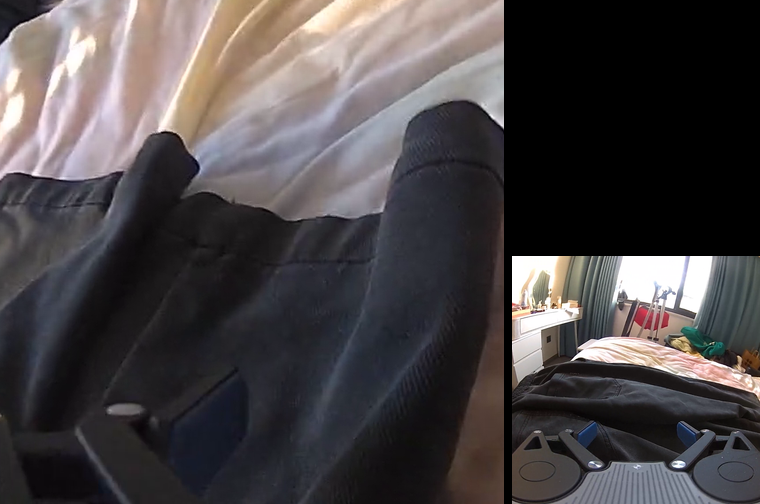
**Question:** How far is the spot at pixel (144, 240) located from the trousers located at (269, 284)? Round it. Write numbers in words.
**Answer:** Seven centimetres.

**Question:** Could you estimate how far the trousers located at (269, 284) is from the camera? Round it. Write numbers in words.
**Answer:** Twenty-six centimetres.

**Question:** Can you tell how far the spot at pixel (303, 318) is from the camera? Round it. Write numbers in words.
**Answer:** Twenty-four centimetres.

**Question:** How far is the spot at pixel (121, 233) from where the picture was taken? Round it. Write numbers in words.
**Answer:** Thirty centimetres.

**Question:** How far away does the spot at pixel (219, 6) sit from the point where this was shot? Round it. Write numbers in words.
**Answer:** Forty-five centimetres.

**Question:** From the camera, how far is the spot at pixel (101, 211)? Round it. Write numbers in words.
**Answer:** Thirty-six centimetres.

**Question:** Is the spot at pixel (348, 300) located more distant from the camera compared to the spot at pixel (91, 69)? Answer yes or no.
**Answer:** No.

